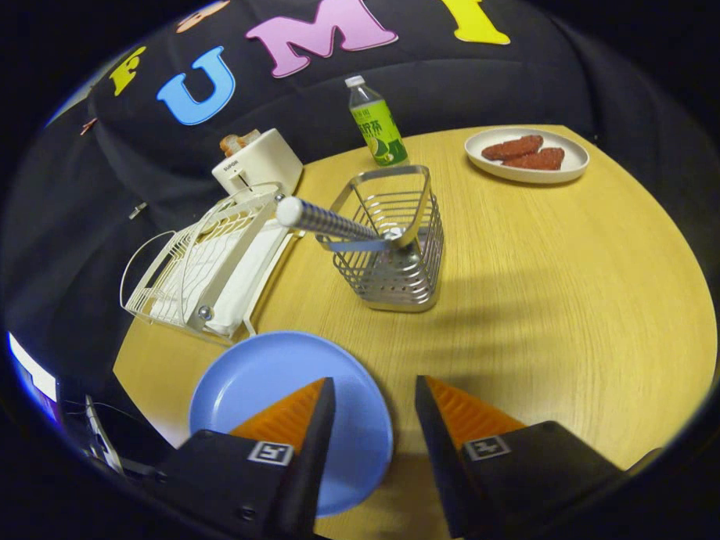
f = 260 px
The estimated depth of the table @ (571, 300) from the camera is 15.4 cm.
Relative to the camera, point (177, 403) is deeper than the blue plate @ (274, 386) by 3.6 cm.
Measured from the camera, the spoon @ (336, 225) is 13.9 cm away.
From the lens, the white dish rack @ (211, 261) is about 45.8 cm away.
